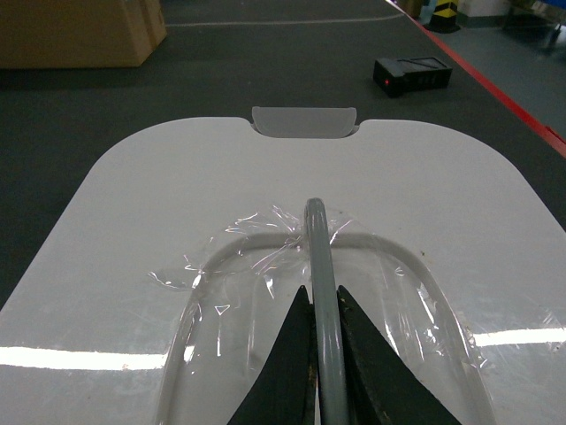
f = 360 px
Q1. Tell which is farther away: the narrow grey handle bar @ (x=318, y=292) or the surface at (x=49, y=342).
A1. the surface at (x=49, y=342)

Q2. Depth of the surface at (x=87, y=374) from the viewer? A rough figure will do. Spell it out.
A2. eleven centimetres

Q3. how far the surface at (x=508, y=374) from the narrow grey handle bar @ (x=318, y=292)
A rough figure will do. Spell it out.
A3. seven centimetres

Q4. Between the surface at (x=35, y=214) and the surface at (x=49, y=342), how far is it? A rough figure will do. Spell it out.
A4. forty centimetres

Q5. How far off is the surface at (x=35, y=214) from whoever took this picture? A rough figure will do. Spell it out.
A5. forty-four centimetres

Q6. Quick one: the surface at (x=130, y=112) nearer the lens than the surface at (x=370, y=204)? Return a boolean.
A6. false

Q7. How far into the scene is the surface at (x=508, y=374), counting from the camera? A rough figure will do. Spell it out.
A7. eleven centimetres

